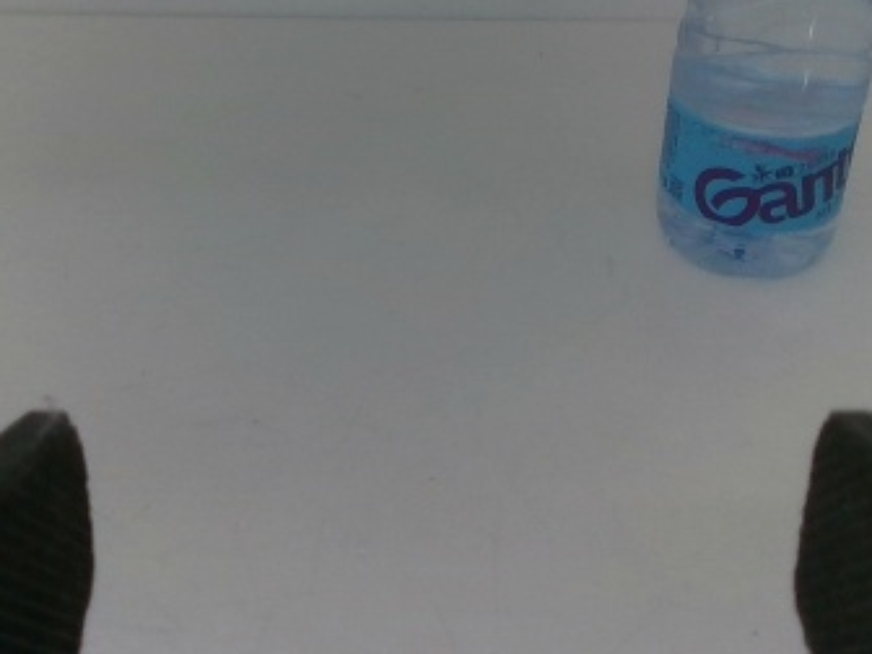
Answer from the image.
Tell me how much farther the gripper must advance to line up with the bottle.
A: 0.282 m
B: 0.571 m
A: 0.282 m
L/R offset to the bottle from the tips?
A: right: 0.123 m
B: left: 0.123 m
A: right: 0.123 m
